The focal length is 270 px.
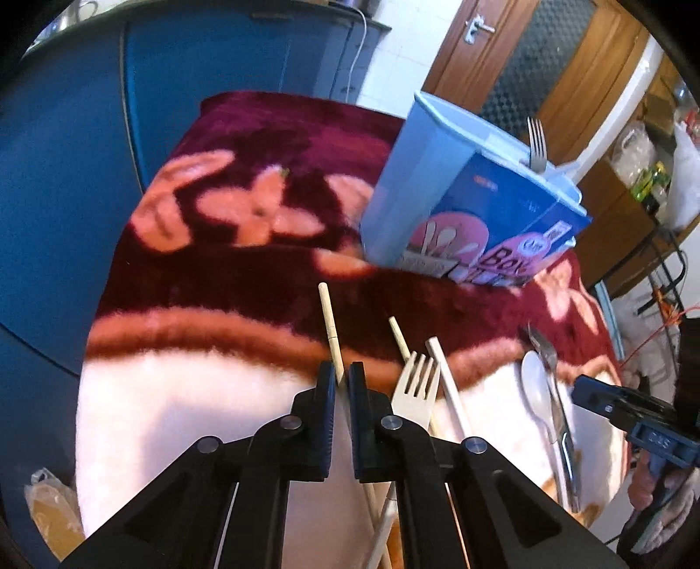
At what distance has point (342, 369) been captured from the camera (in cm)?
13.7

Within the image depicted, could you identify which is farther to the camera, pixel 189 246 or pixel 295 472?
pixel 189 246

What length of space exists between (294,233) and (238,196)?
2.22 inches

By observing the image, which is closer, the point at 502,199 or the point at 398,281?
the point at 502,199

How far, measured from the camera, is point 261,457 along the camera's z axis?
0.06m

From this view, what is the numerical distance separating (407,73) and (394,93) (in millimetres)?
137

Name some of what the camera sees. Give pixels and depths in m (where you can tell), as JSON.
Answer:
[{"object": "pale wooden fork", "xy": [416, 392], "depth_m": 0.141}, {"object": "white chopstick", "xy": [446, 385], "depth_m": 0.147}, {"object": "bamboo chopstick", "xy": [329, 322], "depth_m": 0.151}, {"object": "wooden door", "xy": [547, 66]}]

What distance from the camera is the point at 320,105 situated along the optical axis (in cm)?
32.1

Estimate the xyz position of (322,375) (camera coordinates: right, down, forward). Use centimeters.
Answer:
(-0.9, 3.2, 11.1)

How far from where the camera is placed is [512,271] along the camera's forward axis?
0.638 feet

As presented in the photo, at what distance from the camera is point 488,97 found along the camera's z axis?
2.881 ft

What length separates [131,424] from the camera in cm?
9.6

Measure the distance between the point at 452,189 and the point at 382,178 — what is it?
0.229 feet

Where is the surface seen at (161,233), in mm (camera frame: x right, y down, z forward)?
(-140, -51, 169)

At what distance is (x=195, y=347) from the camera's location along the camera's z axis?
0.13 meters

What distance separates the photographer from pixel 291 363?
0.14 m

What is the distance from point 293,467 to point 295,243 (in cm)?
16.3

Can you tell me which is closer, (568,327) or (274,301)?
(274,301)
